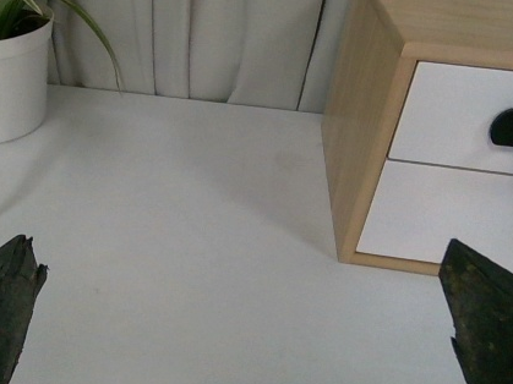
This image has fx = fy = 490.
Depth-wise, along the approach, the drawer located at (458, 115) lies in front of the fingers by 24.0 centimetres.
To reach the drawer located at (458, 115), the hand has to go right.
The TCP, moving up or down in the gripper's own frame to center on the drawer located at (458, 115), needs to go 7.4 centimetres down.
